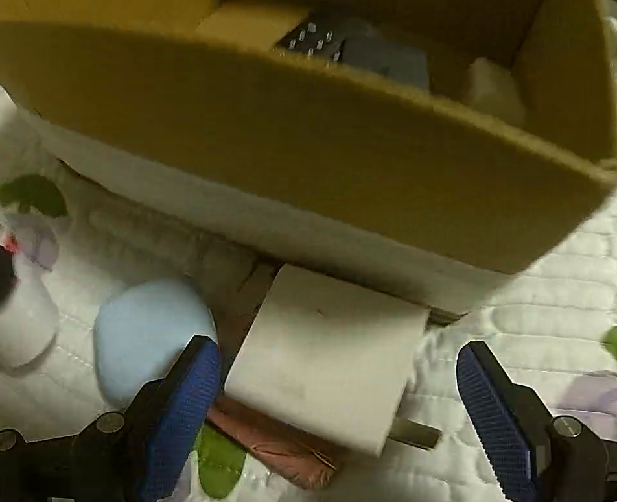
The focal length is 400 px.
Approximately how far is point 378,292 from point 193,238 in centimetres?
9.1

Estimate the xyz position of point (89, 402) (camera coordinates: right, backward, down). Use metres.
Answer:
(-0.086, -0.132, 0.059)

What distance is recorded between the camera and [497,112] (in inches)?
5.44

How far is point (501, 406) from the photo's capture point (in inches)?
3.10

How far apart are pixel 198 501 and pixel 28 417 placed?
0.077m

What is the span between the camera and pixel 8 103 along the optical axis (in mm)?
201

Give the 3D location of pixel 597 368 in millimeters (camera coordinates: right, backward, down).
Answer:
(113, -123, 48)

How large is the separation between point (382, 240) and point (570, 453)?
6.7 centimetres

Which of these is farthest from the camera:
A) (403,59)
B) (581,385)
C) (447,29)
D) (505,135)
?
(447,29)

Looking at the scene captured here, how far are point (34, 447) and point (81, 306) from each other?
0.308 feet

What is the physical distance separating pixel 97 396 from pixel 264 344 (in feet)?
0.253

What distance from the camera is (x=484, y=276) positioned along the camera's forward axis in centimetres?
9.7

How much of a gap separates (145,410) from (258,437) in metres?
0.059

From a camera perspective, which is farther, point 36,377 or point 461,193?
point 36,377

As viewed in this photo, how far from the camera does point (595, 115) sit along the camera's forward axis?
0.072 m

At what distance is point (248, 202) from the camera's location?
0.357 ft

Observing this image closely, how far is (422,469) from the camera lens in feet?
0.382

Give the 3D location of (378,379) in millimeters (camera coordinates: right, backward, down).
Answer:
(19, -106, 36)

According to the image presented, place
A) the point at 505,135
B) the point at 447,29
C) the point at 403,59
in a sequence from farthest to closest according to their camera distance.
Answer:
the point at 447,29, the point at 403,59, the point at 505,135

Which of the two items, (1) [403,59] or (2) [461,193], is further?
(1) [403,59]

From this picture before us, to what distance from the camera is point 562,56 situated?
0.360 feet

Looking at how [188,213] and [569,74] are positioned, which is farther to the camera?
[188,213]

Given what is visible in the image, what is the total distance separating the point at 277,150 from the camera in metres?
0.084
